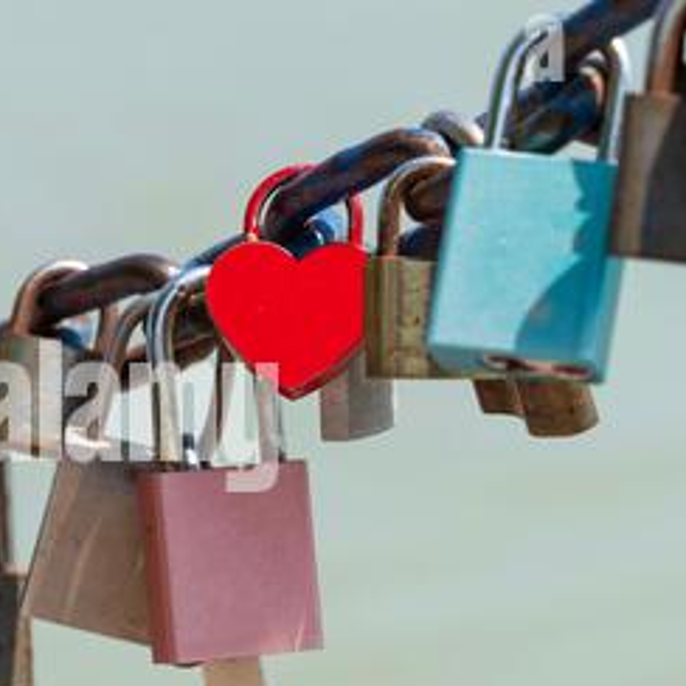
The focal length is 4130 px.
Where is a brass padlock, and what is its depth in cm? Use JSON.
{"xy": [96, 527], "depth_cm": 98.1}
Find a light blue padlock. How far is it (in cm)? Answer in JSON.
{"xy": [529, 248], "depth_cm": 79.7}
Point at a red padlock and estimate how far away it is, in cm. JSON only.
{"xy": [290, 299], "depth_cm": 88.2}
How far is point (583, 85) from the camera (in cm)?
83.2
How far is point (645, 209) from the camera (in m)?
0.771
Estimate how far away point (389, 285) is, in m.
0.855
